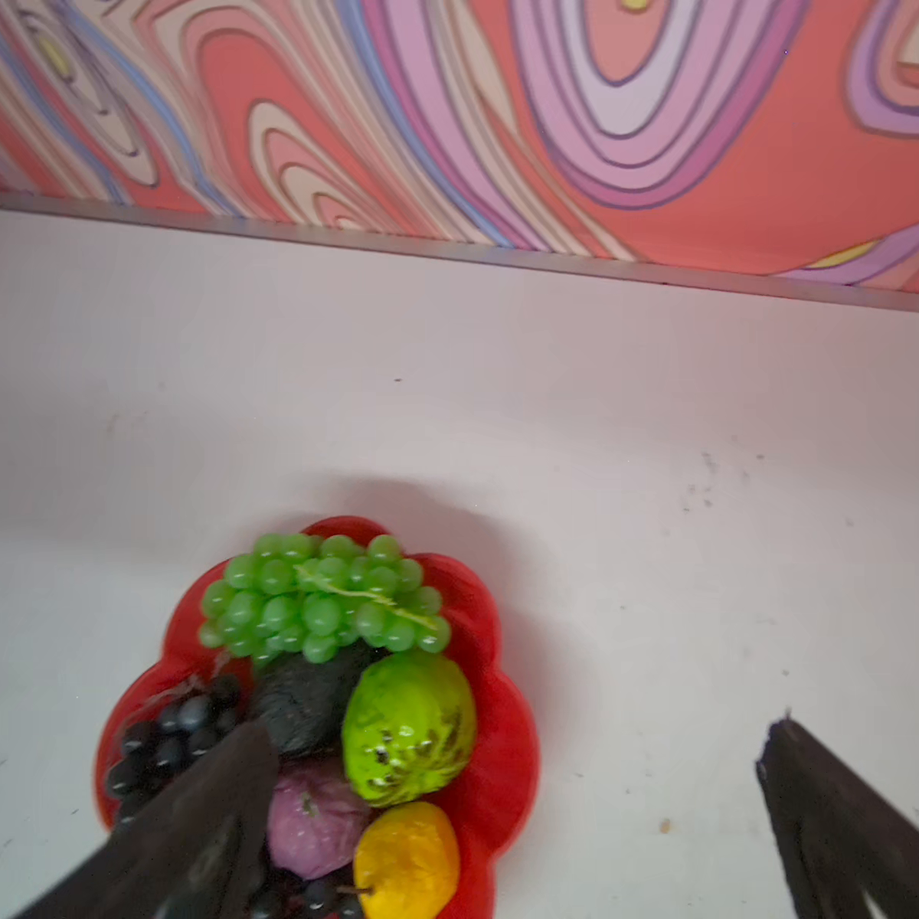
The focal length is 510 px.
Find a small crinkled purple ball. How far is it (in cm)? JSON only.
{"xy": [320, 815], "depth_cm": 27.7}
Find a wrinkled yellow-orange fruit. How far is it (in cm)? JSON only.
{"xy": [407, 859], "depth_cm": 26.4}
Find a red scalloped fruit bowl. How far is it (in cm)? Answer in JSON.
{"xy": [488, 796], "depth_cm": 29.6}
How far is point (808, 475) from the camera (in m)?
0.380
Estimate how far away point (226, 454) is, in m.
0.424
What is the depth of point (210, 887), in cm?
7.8
